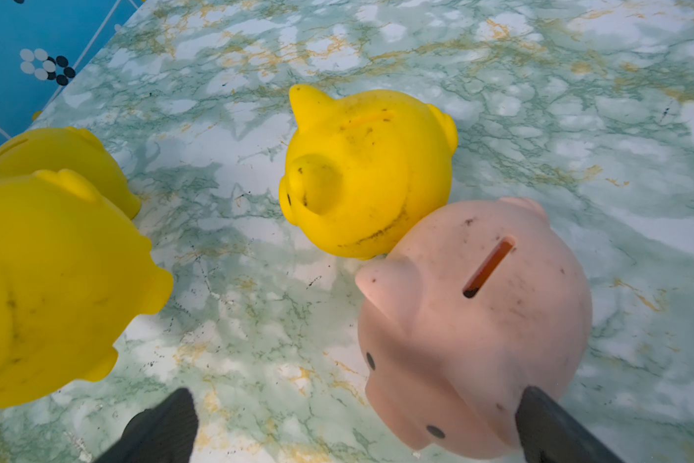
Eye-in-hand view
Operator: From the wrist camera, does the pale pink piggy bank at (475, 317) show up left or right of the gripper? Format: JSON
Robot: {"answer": "right"}
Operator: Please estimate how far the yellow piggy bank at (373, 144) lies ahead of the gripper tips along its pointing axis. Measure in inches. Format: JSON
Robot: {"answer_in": 4.7}
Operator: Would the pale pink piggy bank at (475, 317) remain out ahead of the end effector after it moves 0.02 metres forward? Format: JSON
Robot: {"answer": true}
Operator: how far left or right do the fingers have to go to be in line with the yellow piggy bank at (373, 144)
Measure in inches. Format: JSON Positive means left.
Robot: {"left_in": -0.5}
